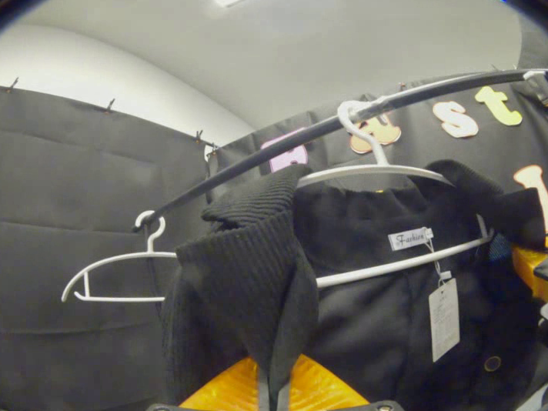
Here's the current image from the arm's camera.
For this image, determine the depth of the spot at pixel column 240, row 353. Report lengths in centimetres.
I'd say 12.2 cm.

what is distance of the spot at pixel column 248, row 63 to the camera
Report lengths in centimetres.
The spot at pixel column 248, row 63 sits about 201.3 cm away.

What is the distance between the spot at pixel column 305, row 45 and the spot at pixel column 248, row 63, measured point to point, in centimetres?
About 57.5 cm apart.

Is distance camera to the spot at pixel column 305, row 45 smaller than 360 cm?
Yes.

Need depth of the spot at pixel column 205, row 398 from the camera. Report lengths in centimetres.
Somewhere near 6.7 cm.

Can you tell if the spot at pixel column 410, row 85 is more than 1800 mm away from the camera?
No.

